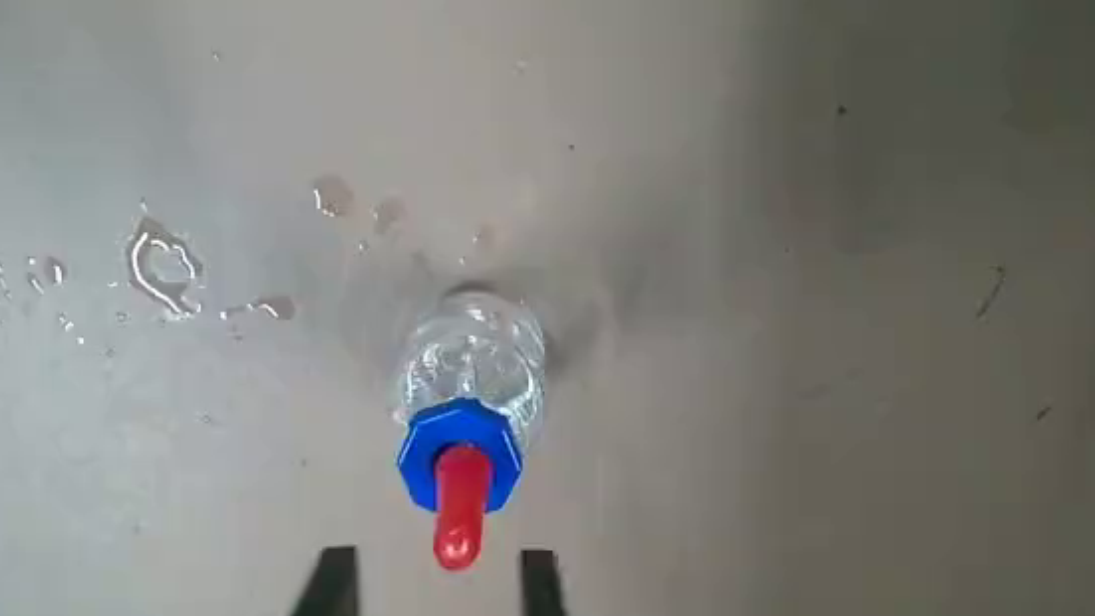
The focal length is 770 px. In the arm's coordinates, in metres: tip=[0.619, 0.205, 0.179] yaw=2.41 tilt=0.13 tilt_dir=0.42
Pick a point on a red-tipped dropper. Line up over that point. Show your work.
Red-tipped dropper: pixel (466, 471)
Where the gripper would land: (460, 487)
Offset right in the picture ≈ 0.001 m
Offset up in the picture ≈ 0.000 m
Picture right, in the arm's axes = (cos(yaw), sin(yaw)) = (cos(2.41), sin(2.41)) = (-0.744, 0.668)
Picture up, in the arm's axes = (-sin(yaw), cos(yaw)) = (-0.668, -0.744)
Move = offset right * picture right + offset up * picture up = 0.001 * (-0.744, 0.668) + 0.000 * (-0.668, -0.744) = (-0.001, 0.001) m
Goal = tip + move = (0.619, 0.205) + (-0.001, 0.001) = (0.618, 0.206) m
Length of the move = sqrt((-0.001)^2 + 0.001^2) = 0.001 m
Lined up already (within 0.02 m)? 0.001 < 0.02, so yes
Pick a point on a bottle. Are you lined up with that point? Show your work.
Bottle: pixel (469, 390)
Where the gripper would land: (460, 487)
Offset right in the picture ≈ 0.000 m
Offset up in the picture ≈ 0.013 m
Picture right, in the arm's axes = (cos(yaw), sin(yaw)) = (cos(2.41), sin(2.41)) = (-0.744, 0.668)
Picture up, in the arm's axes = (-sin(yaw), cos(yaw)) = (-0.668, -0.744)
Move = offset right * picture right + offset up * picture up = 0.000 * (-0.744, 0.668) + 0.013 * (-0.668, -0.744) = (-0.009, -0.010) m
Goal = tip + move = (0.619, 0.205) + (-0.009, -0.010) = (0.610, 0.195) m
Length of the move = sqrt((-0.009)^2 + (-0.010)^2) = 0.013 m
Lined up (within 0.02 m)? 0.013 < 0.02, so yes
